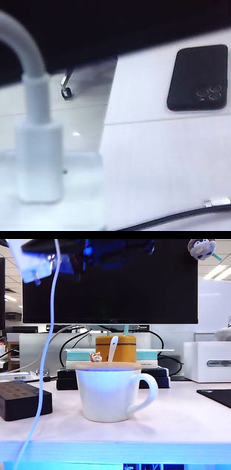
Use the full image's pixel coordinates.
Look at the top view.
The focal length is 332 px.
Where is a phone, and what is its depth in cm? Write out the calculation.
Location: (197, 77)
Endpoints: (171, 78), (227, 78)
Size in the image = 227 - 171 = 56 px
Physical size ≈ 8.6 cm
Distance from the camera = focal length × physical size / size in the image = 332 × 8.6 / 56 = 51.0 cm
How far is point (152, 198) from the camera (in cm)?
41.0
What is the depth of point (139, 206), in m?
0.408
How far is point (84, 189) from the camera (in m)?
0.080
